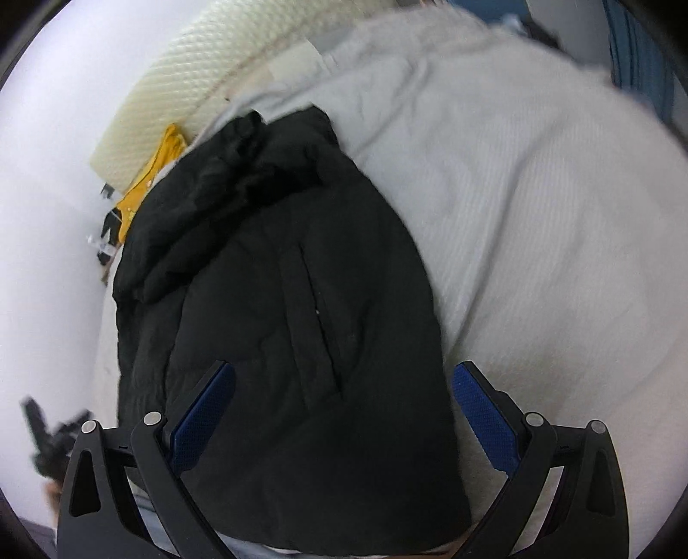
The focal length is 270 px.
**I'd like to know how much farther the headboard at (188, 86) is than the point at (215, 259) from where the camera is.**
approximately 49.0 cm

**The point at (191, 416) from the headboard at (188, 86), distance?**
approximately 135.0 cm

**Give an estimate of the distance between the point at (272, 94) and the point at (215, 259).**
approximately 54.0 cm

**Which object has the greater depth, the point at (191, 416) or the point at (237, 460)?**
the point at (237, 460)

